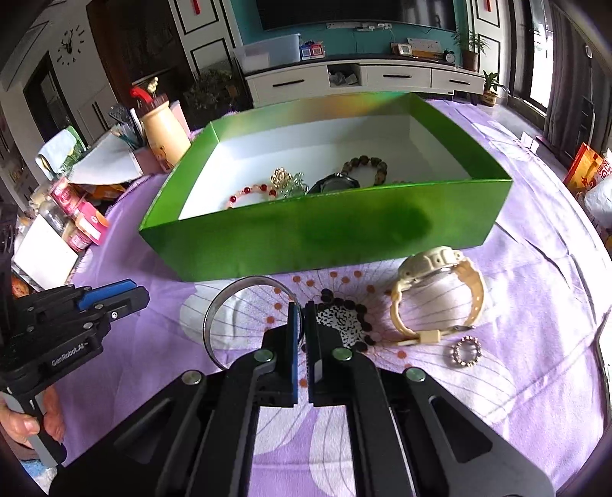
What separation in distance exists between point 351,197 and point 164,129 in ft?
1.180

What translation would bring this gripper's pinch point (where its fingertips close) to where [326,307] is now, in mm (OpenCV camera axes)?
(16, 5, 34)

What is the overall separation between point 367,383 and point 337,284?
0.111 metres

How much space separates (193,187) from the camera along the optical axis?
9.01 inches

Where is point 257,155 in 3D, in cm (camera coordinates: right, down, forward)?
(-6.3, -13.4, 31.3)

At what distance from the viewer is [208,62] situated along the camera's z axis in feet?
4.625

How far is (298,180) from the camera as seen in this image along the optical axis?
238 millimetres

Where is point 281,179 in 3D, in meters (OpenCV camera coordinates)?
(-0.022, -0.074, 0.246)

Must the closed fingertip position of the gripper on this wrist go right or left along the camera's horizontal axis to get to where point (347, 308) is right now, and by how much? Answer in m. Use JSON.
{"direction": "right", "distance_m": 0.031}

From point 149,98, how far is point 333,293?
417 millimetres

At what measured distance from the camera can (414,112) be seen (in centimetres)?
24.3

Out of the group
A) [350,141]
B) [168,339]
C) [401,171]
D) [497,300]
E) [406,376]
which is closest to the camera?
[406,376]

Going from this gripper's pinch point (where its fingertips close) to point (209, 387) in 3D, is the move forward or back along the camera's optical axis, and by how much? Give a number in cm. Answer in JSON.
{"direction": "back", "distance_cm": 6.3}

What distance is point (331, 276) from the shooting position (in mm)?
178

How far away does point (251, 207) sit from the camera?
0.425 feet

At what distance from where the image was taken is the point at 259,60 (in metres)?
1.274

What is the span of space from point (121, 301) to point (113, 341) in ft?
0.278

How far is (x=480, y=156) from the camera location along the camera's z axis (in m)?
0.140

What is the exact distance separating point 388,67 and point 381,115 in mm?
1647

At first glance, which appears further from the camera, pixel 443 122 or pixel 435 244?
pixel 443 122

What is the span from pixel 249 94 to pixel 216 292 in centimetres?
185.9

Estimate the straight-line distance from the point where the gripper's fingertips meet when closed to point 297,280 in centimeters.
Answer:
5.4

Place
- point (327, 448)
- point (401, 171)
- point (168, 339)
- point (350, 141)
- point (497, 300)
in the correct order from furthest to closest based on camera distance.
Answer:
1. point (350, 141)
2. point (401, 171)
3. point (168, 339)
4. point (497, 300)
5. point (327, 448)

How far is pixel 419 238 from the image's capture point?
6.08 inches

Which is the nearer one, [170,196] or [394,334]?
[394,334]

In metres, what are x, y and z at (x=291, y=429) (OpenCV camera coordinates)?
(-0.007, 0.112, 0.114)
